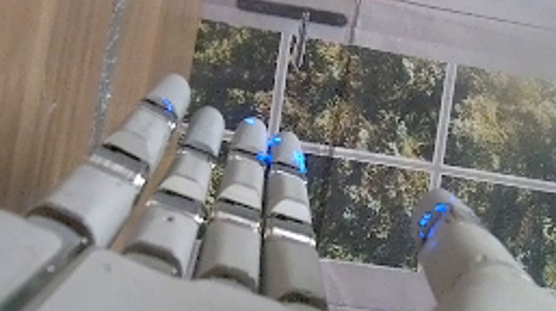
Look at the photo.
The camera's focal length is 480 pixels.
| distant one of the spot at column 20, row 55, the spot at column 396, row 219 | The spot at column 396, row 219. |
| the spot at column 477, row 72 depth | 56cm. |
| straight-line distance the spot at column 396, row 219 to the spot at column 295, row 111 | 17cm. |
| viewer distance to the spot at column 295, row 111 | 56cm. |
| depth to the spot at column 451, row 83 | 56cm. |
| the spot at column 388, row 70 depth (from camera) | 56cm. |
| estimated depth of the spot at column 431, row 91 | 56cm. |
